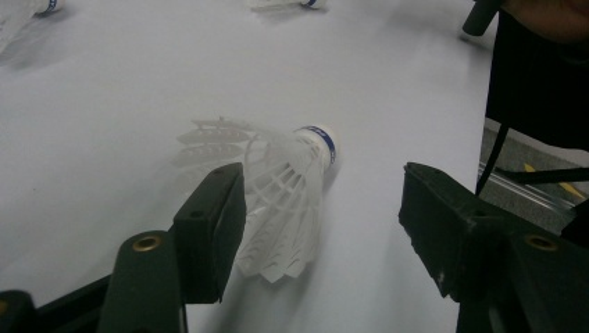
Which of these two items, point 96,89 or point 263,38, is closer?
point 96,89

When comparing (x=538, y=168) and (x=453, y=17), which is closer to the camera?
(x=453, y=17)

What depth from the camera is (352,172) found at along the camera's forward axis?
17.2cm

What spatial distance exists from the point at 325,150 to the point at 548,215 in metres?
1.48

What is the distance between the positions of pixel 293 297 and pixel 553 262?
8.8 centimetres

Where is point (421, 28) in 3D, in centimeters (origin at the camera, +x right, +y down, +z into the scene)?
(14.5, -15.6, 33.8)

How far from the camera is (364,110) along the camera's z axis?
8.41 inches

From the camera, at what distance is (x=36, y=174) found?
12.9cm

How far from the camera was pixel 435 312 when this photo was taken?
129mm

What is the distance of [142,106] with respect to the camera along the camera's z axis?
0.553 feet

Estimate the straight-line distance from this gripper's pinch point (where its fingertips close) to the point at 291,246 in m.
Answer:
0.03

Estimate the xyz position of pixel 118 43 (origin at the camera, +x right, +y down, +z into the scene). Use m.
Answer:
(-0.118, -0.082, 0.201)

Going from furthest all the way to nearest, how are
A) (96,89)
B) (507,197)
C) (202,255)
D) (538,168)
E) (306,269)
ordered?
(538,168)
(507,197)
(96,89)
(306,269)
(202,255)

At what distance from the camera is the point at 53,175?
5.13 inches

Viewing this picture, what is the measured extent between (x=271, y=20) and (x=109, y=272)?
0.24 m

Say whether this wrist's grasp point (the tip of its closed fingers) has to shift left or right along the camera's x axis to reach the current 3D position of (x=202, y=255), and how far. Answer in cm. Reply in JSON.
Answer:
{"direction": "left", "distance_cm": 3.1}

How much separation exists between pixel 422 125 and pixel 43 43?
0.836 feet

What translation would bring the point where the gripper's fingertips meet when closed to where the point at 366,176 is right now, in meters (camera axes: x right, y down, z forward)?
(0.031, 0.000, 0.059)

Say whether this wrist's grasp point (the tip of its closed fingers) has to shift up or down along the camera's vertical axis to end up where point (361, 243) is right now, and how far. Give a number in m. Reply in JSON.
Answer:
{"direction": "down", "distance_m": 0.030}

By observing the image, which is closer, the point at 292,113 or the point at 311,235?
the point at 311,235

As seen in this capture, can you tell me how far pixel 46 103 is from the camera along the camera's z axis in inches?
6.11

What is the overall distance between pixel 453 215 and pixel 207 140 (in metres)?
0.12

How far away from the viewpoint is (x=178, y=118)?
0.17 meters

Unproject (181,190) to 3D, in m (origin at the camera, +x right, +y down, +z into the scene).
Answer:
(-0.052, 0.012, 0.140)

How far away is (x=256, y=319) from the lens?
4.41 inches

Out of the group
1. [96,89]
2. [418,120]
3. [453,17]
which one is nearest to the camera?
[96,89]

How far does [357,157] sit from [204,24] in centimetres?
16.7
